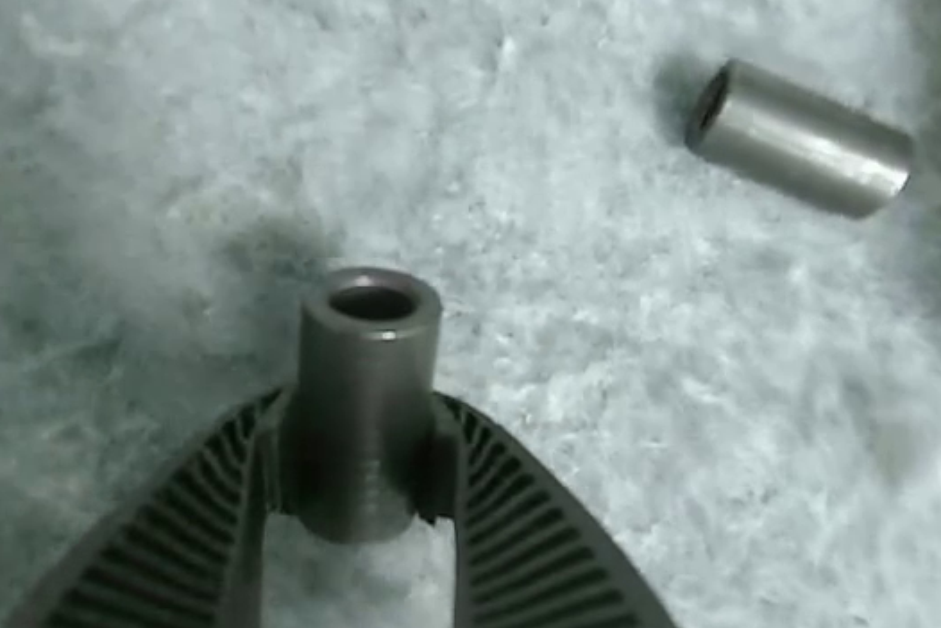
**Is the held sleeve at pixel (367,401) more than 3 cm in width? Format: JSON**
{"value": false}

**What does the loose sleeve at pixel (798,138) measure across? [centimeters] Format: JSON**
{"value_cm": 1.8}

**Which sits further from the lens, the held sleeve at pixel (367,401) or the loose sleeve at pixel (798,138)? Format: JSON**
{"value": "loose sleeve"}

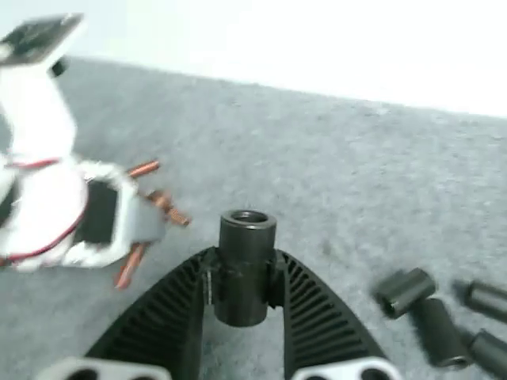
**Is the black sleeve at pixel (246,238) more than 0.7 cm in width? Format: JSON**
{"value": true}

